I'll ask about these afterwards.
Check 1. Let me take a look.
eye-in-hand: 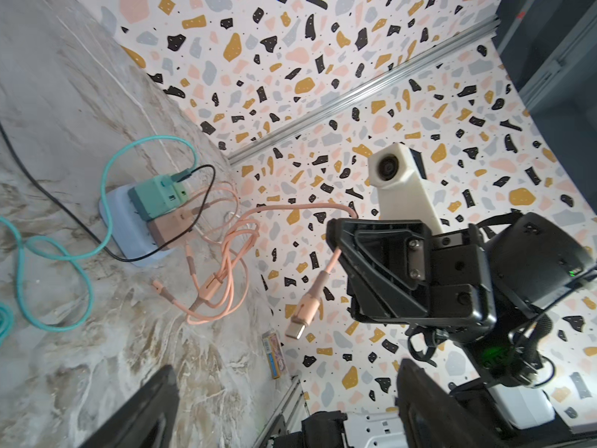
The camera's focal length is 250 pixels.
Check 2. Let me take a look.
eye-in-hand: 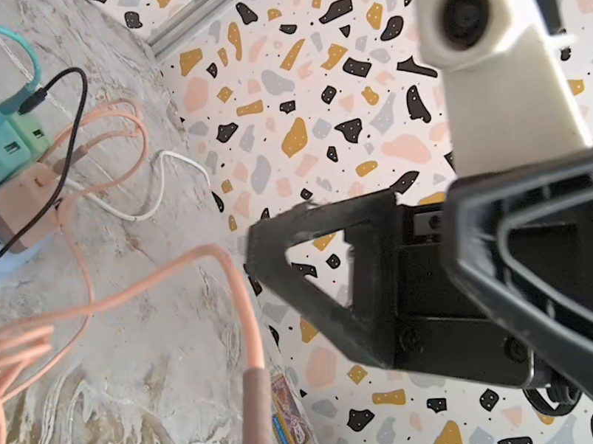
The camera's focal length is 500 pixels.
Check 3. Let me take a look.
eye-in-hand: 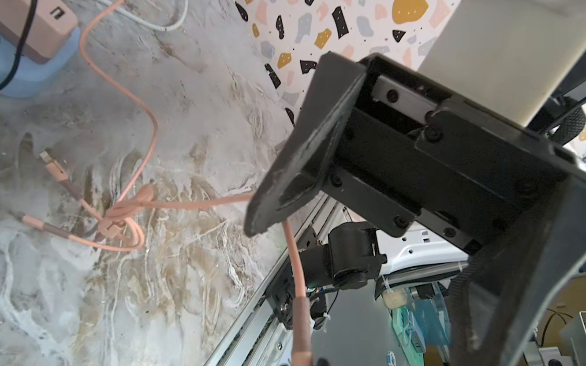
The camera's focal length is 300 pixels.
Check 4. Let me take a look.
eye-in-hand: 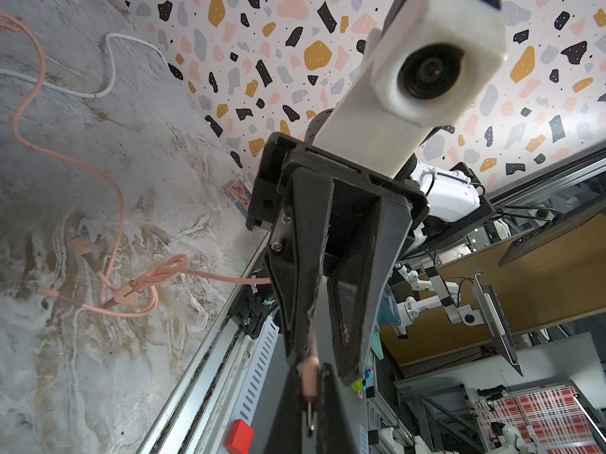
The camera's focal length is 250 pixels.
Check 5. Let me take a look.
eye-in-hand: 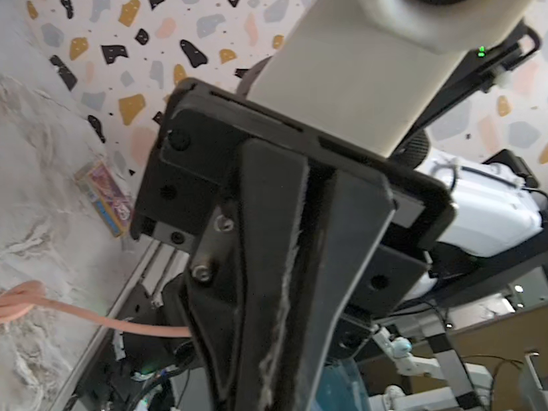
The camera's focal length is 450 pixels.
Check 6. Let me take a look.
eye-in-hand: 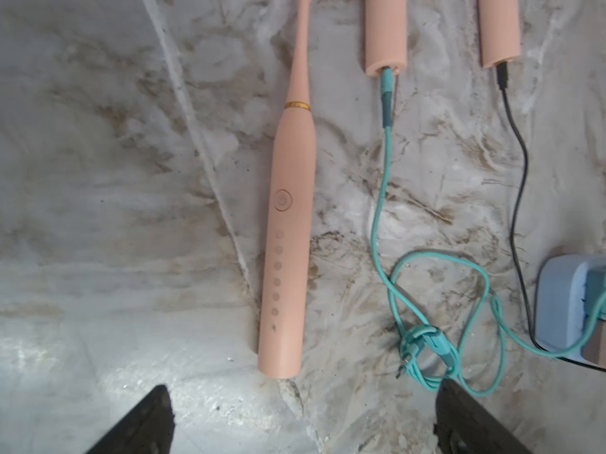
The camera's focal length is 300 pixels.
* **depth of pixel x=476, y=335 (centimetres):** 26.3
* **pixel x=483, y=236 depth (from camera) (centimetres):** 25.8
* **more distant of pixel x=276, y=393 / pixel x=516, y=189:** pixel x=516, y=189
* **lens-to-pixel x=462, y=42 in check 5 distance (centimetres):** 12.6
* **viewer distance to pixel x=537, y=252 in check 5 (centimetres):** 43.1
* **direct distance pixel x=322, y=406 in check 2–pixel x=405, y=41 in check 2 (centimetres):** 56.0
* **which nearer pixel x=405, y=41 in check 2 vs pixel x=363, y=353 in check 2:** pixel x=363, y=353 in check 2
